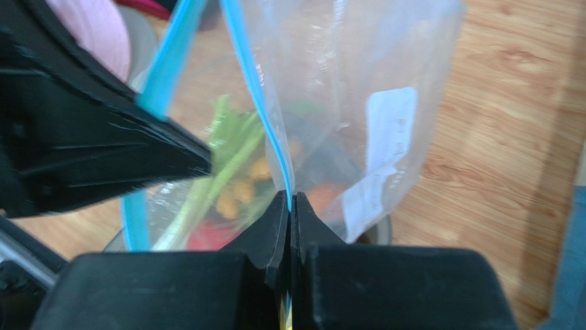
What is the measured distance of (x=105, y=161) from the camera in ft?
0.45

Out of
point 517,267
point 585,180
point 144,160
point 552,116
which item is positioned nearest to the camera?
point 144,160

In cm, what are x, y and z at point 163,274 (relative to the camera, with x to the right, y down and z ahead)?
(-1.4, 1.2, 3.3)

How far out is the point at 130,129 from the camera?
13.1cm

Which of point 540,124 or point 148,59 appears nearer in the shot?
point 540,124

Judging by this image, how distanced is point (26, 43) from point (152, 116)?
50 mm

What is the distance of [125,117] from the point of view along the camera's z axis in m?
0.13

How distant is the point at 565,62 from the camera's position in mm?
379

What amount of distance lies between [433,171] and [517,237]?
121 millimetres

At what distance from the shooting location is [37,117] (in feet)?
0.37

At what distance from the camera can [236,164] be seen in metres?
0.36

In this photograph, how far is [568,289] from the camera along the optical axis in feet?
0.92

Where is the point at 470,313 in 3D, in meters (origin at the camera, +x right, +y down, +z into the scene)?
(0.018, 0.015, 0.030)

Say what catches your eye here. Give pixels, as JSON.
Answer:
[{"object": "food", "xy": [230, 172]}]

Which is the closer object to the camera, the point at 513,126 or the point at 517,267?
the point at 517,267

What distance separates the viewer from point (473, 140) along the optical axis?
1.261 feet

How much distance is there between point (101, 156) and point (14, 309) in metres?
0.48
